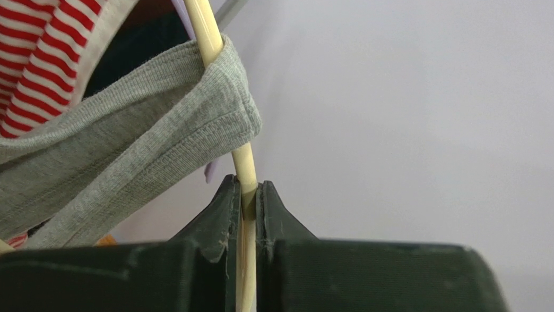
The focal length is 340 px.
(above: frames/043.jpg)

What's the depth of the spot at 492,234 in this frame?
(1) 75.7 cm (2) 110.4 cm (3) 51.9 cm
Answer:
(3)
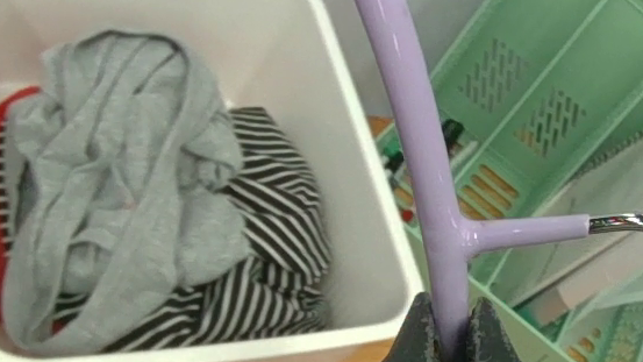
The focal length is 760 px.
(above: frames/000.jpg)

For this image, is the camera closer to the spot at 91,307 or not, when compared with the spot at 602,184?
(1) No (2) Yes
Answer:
(2)
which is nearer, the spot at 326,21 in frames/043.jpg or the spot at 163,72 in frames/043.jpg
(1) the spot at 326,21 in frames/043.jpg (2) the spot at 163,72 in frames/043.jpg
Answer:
(2)
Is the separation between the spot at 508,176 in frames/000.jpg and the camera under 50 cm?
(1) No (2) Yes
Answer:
(1)
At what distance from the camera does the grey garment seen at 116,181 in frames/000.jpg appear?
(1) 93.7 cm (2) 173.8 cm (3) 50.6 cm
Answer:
(3)
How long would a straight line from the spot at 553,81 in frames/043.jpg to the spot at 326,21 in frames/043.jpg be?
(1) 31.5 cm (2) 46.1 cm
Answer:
(1)
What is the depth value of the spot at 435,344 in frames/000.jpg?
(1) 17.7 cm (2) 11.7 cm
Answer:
(2)
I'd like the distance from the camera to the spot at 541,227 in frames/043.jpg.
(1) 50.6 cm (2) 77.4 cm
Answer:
(1)
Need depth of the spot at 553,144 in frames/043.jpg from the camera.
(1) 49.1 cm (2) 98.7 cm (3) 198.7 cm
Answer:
(1)
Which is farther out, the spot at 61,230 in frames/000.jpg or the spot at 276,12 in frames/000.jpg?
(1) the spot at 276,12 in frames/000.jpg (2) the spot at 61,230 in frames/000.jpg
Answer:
(1)
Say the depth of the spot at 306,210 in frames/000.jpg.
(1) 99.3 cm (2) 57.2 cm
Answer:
(2)
